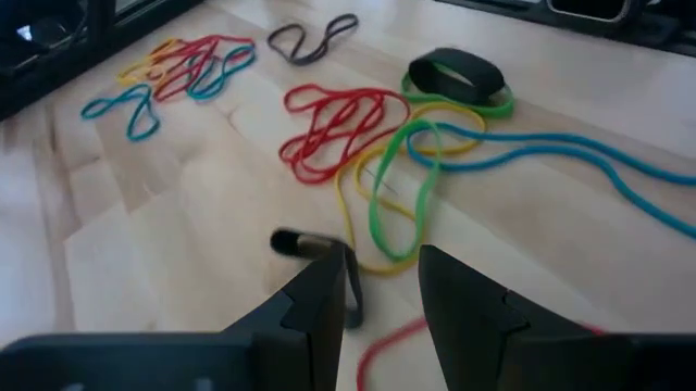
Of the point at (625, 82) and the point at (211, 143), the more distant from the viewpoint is the point at (211, 143).
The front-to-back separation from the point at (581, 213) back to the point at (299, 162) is 2.6 inches.
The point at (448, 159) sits 7.0 inches from the camera.
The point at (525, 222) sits 5.7 inches from the camera.
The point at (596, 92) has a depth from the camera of 6.9 inches.
